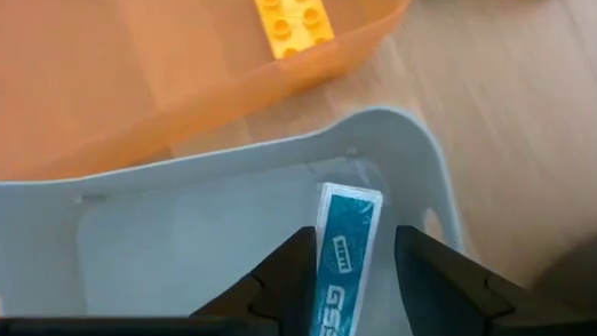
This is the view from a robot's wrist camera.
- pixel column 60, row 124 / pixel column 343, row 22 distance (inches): 6.8
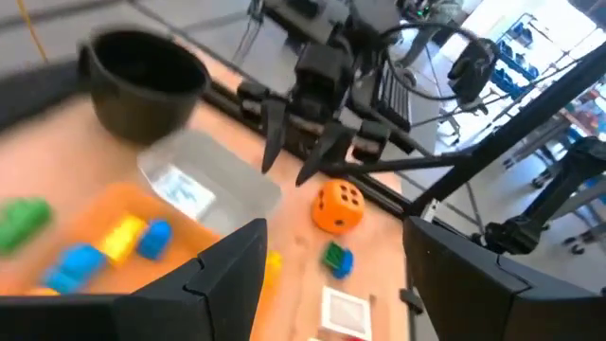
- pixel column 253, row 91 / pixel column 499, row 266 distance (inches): 12.9
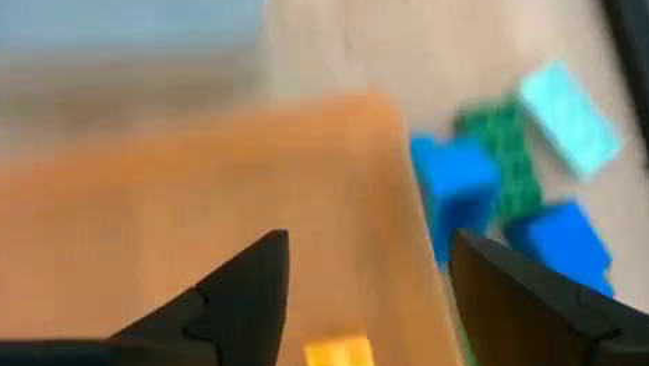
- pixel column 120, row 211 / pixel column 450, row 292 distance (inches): 7.2
